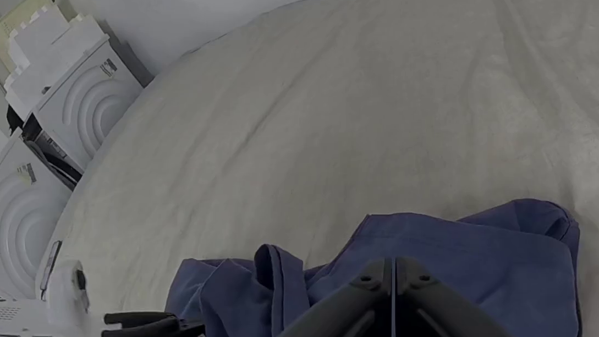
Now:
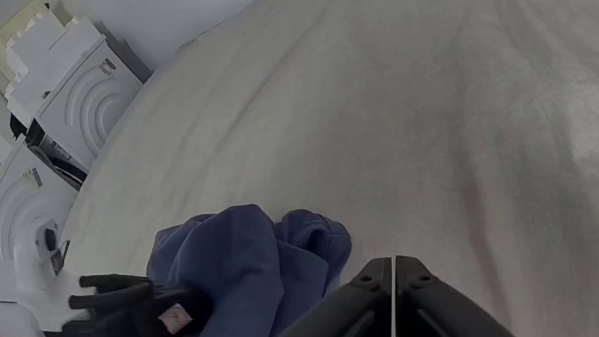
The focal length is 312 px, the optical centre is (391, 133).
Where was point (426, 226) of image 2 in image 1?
hidden
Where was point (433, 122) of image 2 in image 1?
[443, 163]
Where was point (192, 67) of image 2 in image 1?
[196, 77]
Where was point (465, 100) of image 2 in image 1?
[475, 144]
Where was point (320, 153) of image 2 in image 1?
[332, 184]
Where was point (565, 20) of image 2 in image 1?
[572, 68]
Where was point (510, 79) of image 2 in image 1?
[518, 126]
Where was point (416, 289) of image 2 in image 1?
on the gripper
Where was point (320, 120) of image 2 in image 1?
[332, 151]
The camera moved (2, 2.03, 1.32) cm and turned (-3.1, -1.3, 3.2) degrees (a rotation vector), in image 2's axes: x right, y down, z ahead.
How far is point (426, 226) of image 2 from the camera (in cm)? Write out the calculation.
In image 1: hidden, so can't triangulate
Depth by eye ≈ 22.2 cm
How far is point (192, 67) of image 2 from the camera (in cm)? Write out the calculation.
In image 1: (196, 77)
Lens distortion: too large to triangulate
Depth by eye ≈ 81.5 cm
